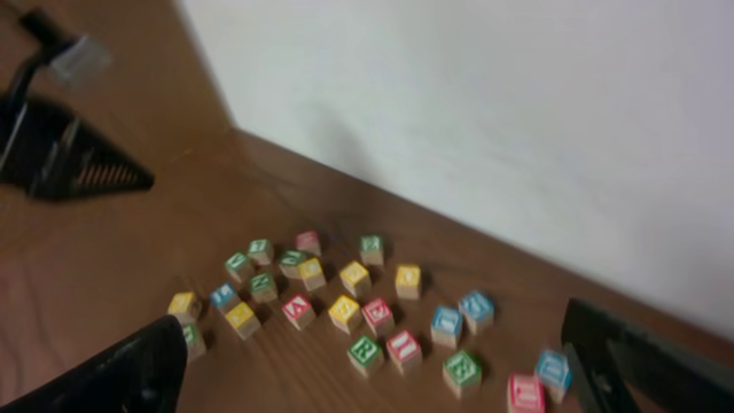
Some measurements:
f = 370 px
Query: How wide must the gripper open to fit around the cube at pixel (447, 317)?
Result: ~1.3 in
Query: If I'm looking through this camera, how far away is the yellow block at pixel (345, 308)?
Result: ~18.8 in
Query: How far is the cube at pixel (447, 317) from where the picture was taken?
Result: ~17.3 in
